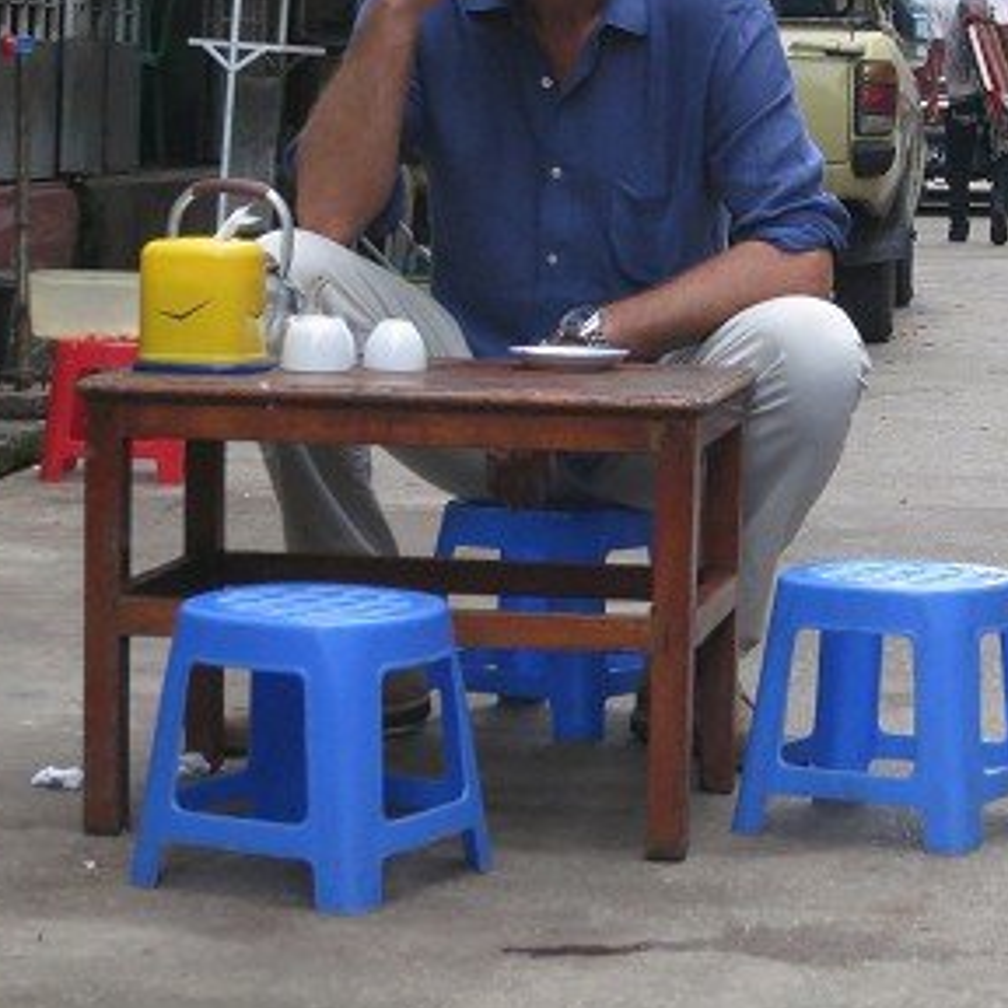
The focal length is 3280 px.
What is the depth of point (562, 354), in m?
4.71
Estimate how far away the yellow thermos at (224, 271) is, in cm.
460.2
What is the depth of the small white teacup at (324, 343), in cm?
457.8
